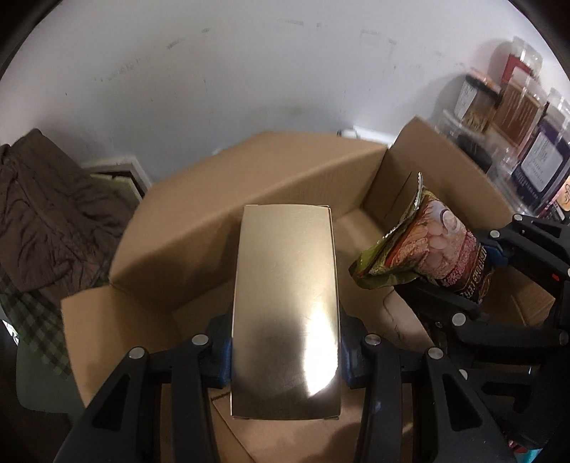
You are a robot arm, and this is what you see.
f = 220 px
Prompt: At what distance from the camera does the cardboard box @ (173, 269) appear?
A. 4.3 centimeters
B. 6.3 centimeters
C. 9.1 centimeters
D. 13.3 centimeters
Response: D

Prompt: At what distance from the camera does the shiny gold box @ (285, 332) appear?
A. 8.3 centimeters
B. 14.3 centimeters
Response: A

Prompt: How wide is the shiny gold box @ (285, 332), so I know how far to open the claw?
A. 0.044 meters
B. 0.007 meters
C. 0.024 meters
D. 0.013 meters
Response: A

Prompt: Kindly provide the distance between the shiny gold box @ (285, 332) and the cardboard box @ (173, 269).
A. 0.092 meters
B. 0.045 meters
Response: A

